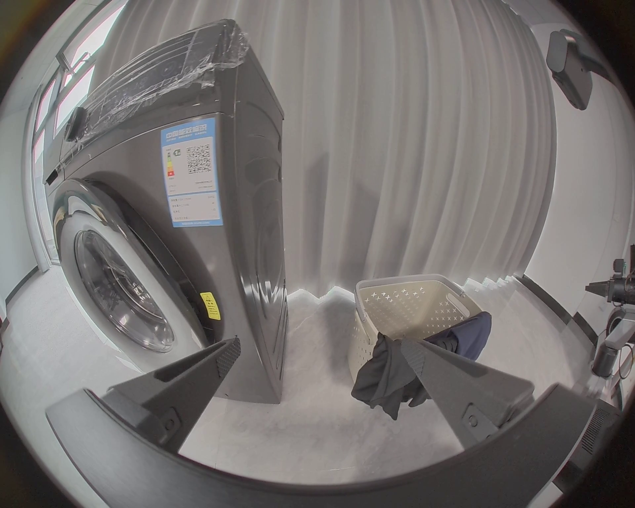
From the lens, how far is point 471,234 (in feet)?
2.73

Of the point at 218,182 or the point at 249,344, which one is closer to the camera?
the point at 218,182

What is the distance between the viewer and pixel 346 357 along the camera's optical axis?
24.90 inches

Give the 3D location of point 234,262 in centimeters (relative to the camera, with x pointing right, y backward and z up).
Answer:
(-9.9, -19.6, -1.0)

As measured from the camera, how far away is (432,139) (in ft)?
1.86

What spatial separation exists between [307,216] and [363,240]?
291mm

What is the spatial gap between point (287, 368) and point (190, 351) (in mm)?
459

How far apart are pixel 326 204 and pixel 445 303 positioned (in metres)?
0.60

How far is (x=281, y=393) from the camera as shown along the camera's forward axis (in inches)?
19.40

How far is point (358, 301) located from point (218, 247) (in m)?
0.37

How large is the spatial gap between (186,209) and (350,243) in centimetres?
76.9

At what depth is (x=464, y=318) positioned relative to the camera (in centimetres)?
43.6

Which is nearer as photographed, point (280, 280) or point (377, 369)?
point (377, 369)

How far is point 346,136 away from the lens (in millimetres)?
613

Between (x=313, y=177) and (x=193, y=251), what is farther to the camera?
(x=313, y=177)

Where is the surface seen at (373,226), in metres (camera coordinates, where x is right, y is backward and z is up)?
(0.254, -0.751, 0.124)

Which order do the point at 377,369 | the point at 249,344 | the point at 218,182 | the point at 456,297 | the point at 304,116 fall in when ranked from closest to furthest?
the point at 218,182
the point at 249,344
the point at 377,369
the point at 456,297
the point at 304,116

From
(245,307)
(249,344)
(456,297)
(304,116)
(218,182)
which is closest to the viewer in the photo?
(218,182)

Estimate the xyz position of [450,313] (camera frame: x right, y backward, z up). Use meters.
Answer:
(0.475, -0.503, -0.211)

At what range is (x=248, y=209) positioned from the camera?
8.59 inches

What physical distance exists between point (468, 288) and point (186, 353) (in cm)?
155.9

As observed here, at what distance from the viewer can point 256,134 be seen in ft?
0.71

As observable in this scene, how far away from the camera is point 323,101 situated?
0.51 m
